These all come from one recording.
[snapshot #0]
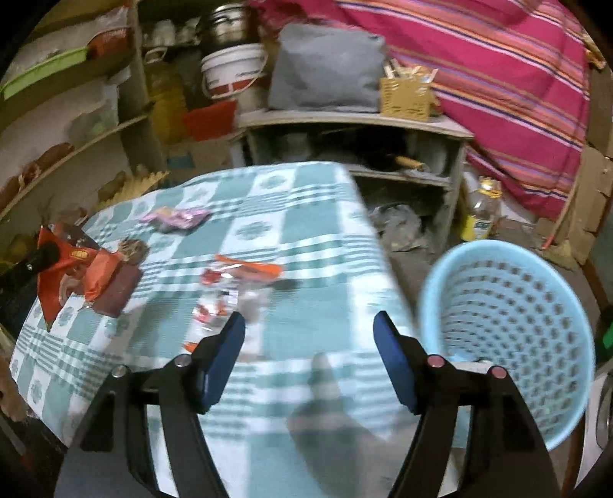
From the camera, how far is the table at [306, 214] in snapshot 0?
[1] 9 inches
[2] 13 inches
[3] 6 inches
[2] 13 inches
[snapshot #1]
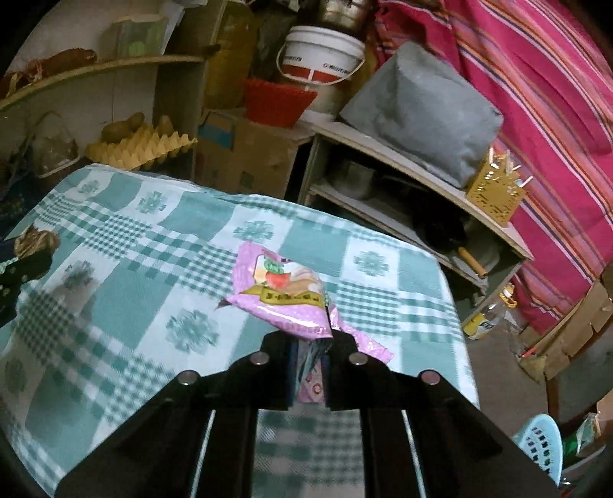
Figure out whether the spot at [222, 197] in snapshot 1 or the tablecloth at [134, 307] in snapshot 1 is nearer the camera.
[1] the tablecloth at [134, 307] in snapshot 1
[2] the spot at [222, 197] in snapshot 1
[1] the tablecloth at [134, 307] in snapshot 1
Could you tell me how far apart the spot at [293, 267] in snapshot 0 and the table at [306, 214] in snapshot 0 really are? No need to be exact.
4 inches
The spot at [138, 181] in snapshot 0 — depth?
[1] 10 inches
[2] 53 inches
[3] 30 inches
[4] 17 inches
[3] 30 inches
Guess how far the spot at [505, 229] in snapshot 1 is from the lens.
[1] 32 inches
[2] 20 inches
[2] 20 inches
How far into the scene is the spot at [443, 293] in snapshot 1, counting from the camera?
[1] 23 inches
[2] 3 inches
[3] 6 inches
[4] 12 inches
[4] 12 inches
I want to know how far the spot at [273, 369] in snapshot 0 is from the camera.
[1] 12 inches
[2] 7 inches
[2] 7 inches
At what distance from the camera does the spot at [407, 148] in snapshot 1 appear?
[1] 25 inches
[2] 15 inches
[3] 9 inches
[1] 25 inches
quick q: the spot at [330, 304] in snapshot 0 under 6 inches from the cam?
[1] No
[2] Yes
[1] No
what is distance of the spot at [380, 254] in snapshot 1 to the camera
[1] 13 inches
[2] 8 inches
[1] 13 inches
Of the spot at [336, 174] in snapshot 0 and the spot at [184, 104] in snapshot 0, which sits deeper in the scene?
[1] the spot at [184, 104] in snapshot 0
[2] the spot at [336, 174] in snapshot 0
[1] the spot at [184, 104] in snapshot 0
